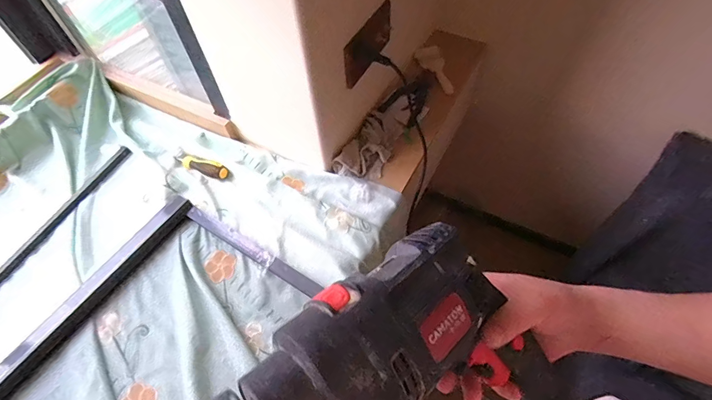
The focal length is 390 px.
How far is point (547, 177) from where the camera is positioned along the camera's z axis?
57.00 inches

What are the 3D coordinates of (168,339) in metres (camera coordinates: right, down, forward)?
(-0.322, 0.240, 0.672)

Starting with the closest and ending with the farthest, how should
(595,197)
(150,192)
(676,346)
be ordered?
1. (676,346)
2. (150,192)
3. (595,197)

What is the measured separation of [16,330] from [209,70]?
0.568 m

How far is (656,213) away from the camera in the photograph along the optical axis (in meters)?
1.011

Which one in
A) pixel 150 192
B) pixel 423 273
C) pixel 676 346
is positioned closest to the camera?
pixel 423 273

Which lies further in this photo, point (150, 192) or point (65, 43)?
point (65, 43)

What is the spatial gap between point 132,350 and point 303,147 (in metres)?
0.477

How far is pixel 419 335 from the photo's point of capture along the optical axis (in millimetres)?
240

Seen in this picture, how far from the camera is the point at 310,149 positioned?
0.816 meters

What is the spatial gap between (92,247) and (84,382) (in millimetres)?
256

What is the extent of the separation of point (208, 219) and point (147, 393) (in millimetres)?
314

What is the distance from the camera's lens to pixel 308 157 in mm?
827

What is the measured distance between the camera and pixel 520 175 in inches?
60.03

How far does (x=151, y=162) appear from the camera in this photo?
0.854m

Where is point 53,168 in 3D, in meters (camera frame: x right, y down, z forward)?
(-0.677, -0.070, 0.875)

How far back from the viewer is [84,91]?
93.9 cm

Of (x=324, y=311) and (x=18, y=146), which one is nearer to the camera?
(x=324, y=311)

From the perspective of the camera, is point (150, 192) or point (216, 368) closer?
point (216, 368)

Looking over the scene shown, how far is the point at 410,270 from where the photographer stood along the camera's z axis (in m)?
0.258

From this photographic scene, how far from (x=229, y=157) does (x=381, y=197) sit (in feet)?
1.128

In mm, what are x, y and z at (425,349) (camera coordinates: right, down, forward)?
(42, 92, 239)

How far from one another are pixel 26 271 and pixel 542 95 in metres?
1.386
